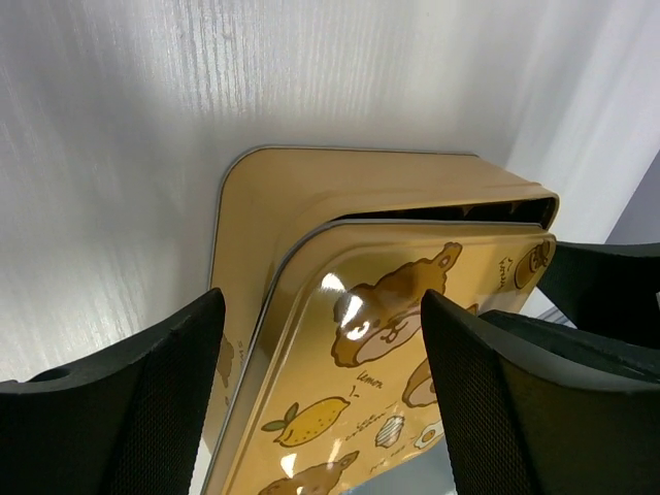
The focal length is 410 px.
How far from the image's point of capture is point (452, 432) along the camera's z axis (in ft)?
0.37

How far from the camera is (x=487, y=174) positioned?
8.27 inches

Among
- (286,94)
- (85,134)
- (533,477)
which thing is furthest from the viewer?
(286,94)

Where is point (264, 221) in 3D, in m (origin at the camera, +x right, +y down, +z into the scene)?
(-0.022, -0.009, 0.135)

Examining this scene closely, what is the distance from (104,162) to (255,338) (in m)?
0.08

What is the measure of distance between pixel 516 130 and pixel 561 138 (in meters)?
0.07

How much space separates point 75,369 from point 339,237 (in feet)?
0.24

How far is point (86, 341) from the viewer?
16.4 cm

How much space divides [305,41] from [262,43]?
0.059 ft

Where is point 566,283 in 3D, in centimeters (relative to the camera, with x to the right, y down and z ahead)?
(15.2, 2.1, 25.8)

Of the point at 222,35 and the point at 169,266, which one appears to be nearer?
the point at 222,35

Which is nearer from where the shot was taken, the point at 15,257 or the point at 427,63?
the point at 15,257

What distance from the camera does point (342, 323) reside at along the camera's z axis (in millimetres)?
138

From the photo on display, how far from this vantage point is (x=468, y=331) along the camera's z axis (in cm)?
10.3

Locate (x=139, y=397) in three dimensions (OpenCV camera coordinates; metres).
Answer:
(-0.038, 0.030, 0.081)

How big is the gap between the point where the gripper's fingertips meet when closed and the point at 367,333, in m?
0.02

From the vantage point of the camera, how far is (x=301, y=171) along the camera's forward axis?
14.8cm

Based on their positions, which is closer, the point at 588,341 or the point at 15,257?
the point at 15,257

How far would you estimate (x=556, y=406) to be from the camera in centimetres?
6.3

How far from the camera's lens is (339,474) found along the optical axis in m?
0.22

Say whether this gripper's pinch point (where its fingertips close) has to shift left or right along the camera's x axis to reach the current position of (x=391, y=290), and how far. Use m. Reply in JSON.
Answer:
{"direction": "right", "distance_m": 0.025}

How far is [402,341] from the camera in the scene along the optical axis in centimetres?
17.3

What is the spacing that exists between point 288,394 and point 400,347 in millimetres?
55

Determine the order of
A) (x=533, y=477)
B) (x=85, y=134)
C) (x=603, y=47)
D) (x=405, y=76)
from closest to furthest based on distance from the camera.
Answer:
(x=533, y=477), (x=85, y=134), (x=405, y=76), (x=603, y=47)

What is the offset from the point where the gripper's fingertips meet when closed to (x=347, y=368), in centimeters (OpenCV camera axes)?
(1.0, 2.8, 0.9)

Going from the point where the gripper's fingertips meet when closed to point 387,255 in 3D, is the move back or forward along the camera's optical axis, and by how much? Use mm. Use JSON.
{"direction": "back", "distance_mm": 18}

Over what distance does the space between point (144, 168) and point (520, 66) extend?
0.708ft
